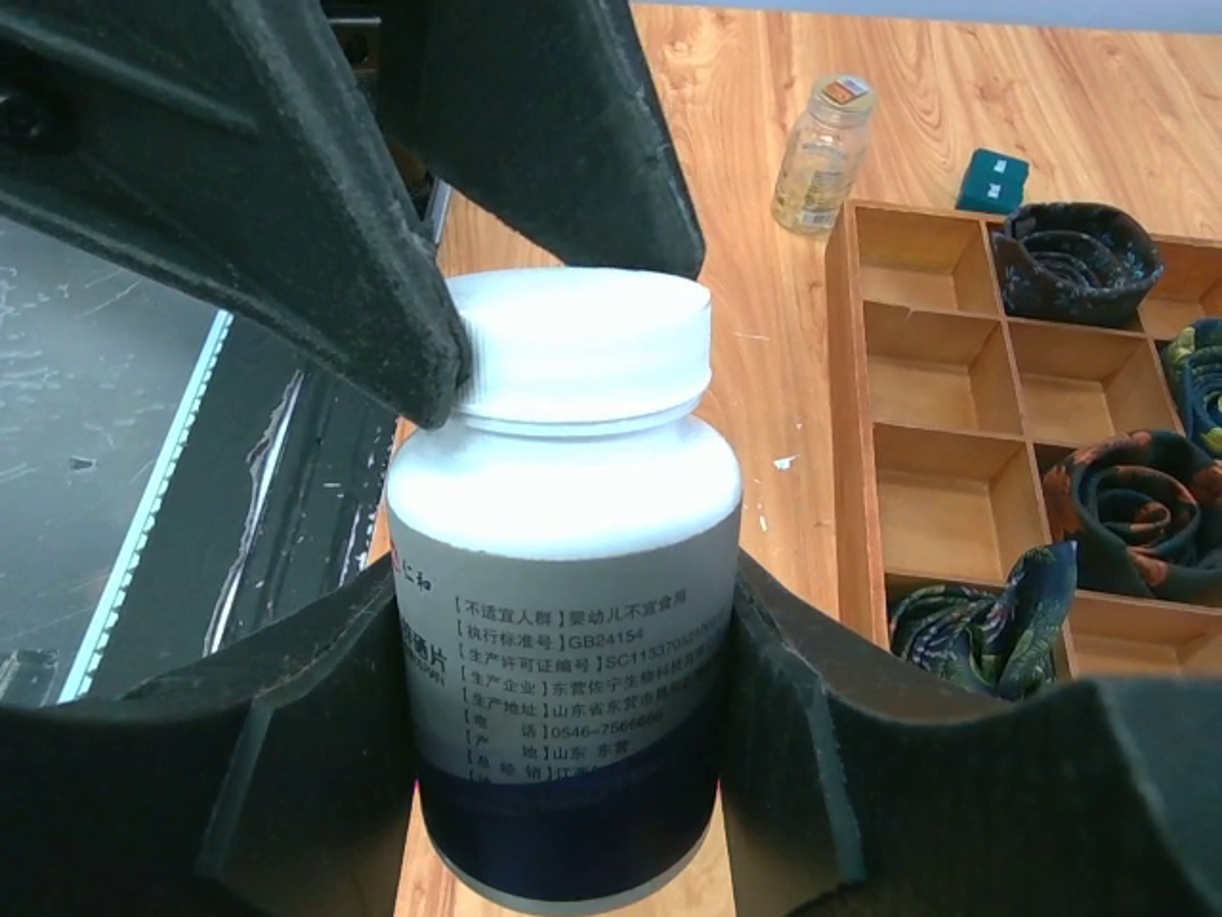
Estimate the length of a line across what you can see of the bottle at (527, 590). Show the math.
Actual span ≈ 4.5 cm
Edges: (396, 590), (732, 590)
Apparent span = 732 - 396 = 336 px
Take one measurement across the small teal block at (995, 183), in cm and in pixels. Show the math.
Actual span ≈ 4.2 cm
Edges: (964, 177), (1023, 190)
Apparent span = √((1023 - 964)² + (190 - 177)²) = 60 px
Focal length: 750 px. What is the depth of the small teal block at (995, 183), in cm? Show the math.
Depth = focal length · actual span / apparent span = 750 · 4.2 / 60 = 52.5 cm
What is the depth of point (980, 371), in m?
0.446
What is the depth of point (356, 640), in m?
0.093
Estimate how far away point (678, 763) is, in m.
0.103
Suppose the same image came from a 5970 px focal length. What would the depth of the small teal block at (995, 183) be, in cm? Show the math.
Depth = focal length · actual span / apparent span = 5970 · 4.2 / 60 = 417.9 cm
